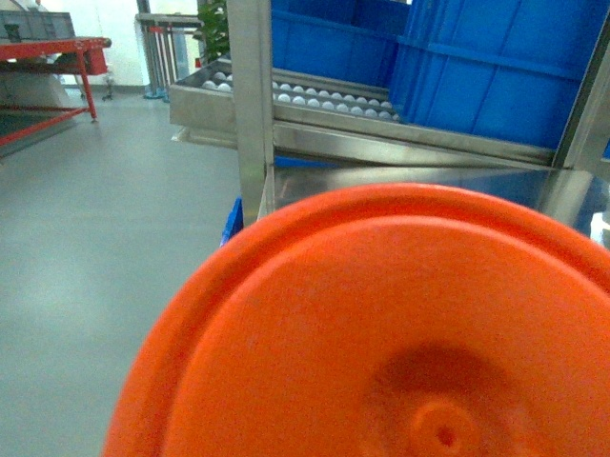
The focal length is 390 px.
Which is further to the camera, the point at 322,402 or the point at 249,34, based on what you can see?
the point at 249,34

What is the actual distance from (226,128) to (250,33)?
0.182m

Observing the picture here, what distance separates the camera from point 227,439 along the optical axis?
7.4 centimetres

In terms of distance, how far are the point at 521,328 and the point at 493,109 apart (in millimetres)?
819

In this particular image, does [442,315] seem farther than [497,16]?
No

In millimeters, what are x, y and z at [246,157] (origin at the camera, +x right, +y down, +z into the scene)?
(-121, -144, 708)

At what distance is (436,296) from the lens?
81 mm

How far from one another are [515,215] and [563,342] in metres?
0.029

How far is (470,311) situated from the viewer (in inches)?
3.18

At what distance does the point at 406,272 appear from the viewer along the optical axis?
0.268 ft

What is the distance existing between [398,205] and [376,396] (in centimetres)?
4.2

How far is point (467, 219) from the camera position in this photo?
8.6 cm

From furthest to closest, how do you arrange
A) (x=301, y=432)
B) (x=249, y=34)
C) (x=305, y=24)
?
(x=305, y=24) → (x=249, y=34) → (x=301, y=432)

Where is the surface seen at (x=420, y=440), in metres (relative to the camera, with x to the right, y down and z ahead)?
(0.022, 0.042, 0.077)

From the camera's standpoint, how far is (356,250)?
8.3cm

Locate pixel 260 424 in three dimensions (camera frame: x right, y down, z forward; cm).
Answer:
(-1.0, 3.7, 7.5)

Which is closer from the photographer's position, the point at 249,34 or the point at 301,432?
the point at 301,432

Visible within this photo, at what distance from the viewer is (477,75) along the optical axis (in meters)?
0.744

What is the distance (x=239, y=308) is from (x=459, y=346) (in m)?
0.047

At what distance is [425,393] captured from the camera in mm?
81

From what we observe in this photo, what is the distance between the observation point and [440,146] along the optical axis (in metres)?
0.760

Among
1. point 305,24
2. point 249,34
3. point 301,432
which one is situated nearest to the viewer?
point 301,432
